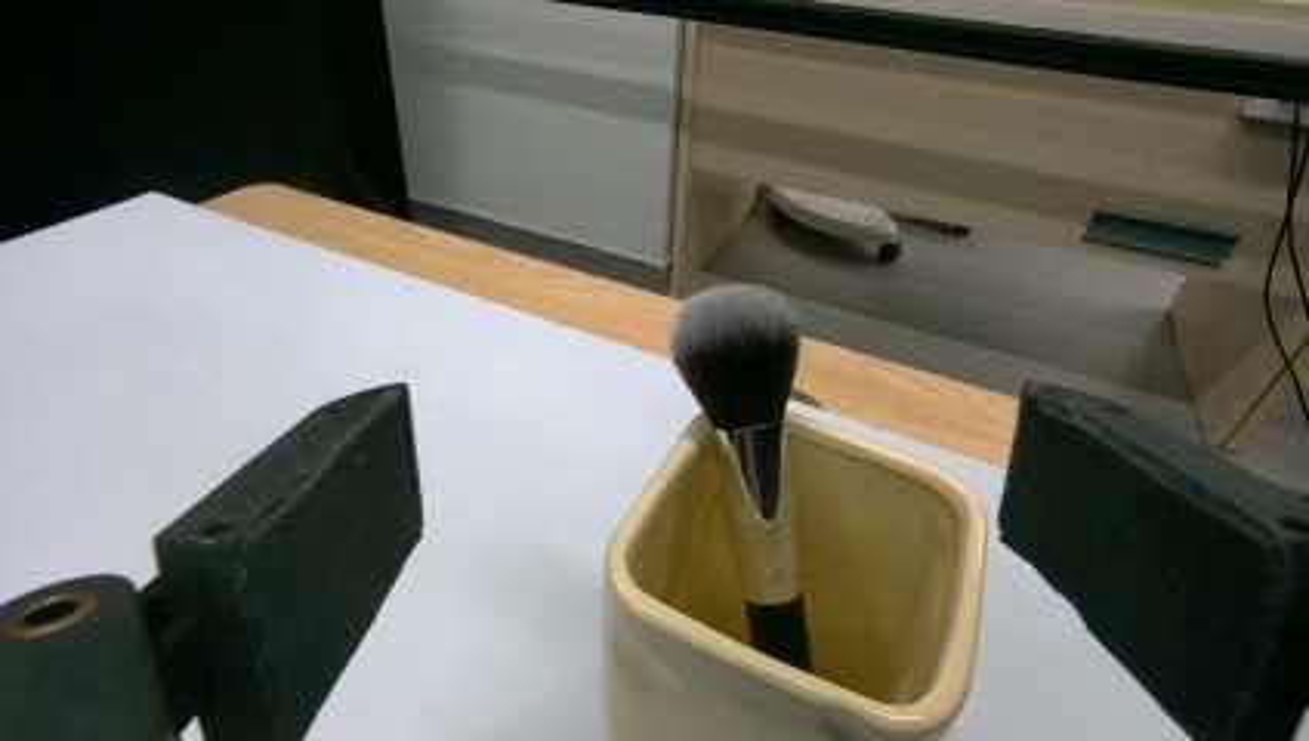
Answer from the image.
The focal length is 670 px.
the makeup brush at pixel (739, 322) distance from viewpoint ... 17.3 cm.
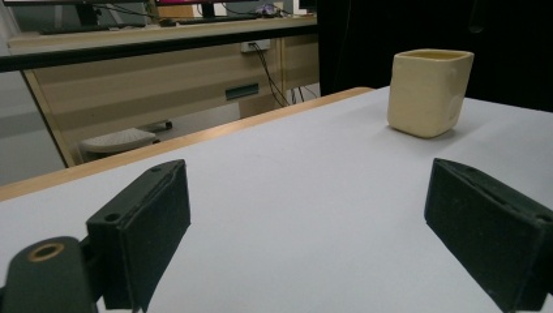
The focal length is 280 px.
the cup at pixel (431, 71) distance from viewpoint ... 35.4 cm.
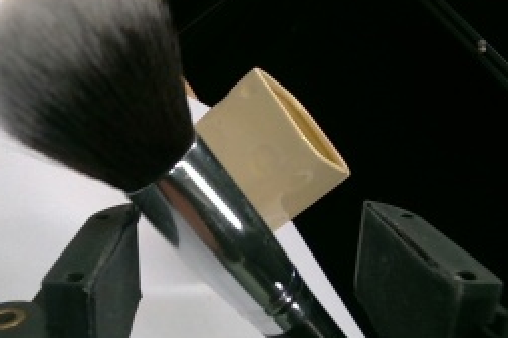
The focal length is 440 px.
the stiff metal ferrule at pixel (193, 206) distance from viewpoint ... 8.0 cm.
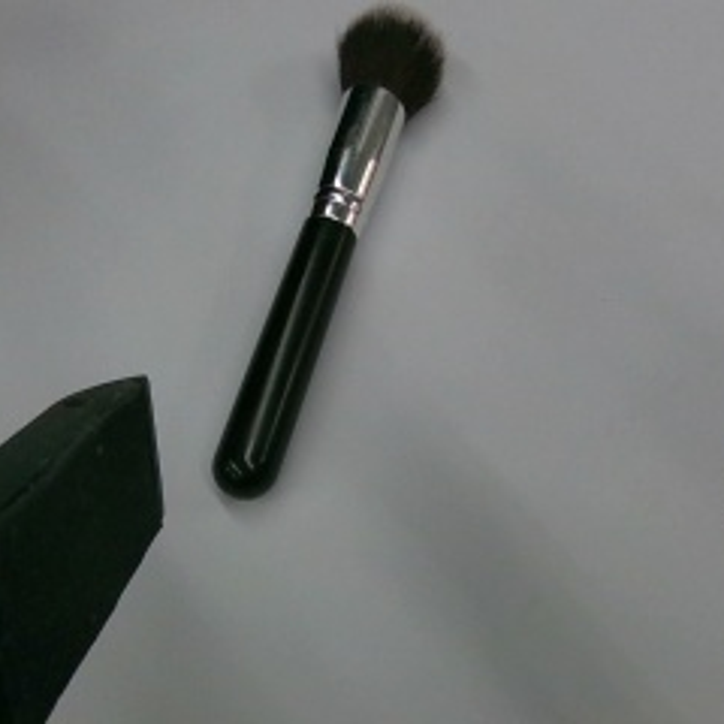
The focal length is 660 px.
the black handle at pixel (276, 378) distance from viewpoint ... 16.5 cm.
